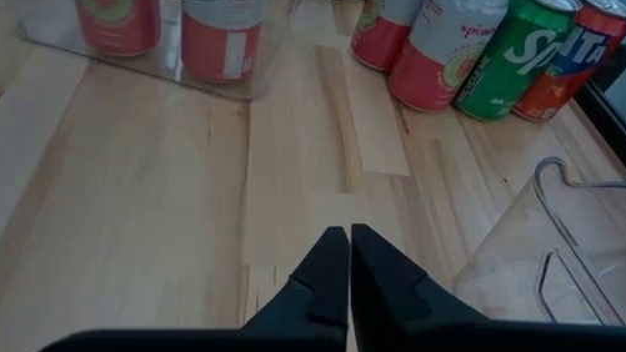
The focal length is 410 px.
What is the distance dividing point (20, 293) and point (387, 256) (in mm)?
216

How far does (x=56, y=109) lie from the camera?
0.29m

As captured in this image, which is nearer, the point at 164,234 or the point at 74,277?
the point at 74,277

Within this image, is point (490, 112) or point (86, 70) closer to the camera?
point (86, 70)

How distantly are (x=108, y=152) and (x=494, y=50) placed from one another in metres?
0.33

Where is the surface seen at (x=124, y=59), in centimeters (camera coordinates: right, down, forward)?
(-16.1, -9.9, 33.8)

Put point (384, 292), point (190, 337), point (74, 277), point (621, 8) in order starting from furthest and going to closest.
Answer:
point (621, 8)
point (74, 277)
point (384, 292)
point (190, 337)

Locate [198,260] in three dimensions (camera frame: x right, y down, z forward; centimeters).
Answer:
(-7.0, 5.2, 24.6)

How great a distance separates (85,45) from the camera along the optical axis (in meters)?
0.34

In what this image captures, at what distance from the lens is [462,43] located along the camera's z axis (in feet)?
1.11

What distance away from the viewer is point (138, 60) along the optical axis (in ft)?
1.12

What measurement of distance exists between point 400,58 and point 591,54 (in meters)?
0.17

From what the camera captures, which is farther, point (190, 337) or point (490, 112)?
point (490, 112)

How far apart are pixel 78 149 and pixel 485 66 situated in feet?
1.13

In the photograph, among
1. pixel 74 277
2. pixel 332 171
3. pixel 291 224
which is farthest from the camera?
pixel 332 171

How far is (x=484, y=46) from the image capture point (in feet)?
1.15

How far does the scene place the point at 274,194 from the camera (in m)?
0.29

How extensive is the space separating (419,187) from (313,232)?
105 mm

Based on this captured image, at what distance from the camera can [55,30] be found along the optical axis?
0.35 meters

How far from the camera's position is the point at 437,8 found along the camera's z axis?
1.090 feet

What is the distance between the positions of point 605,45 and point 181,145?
376 mm

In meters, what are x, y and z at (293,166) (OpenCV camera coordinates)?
(-0.016, -0.007, 0.314)

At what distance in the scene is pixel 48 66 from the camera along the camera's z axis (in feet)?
1.05
